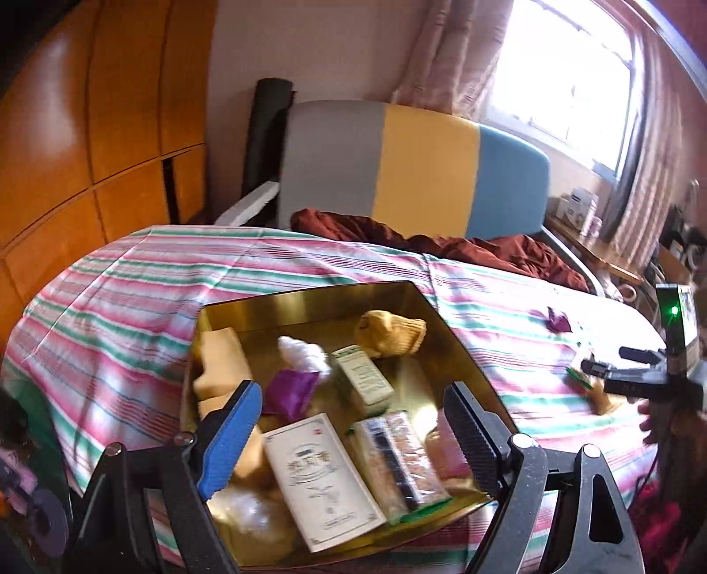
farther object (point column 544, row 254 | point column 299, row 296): point column 544, row 254
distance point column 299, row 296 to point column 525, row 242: 70.1 cm
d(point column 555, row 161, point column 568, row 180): 14.2 cm
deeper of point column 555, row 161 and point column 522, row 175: point column 555, row 161
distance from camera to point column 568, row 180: 104.7 cm
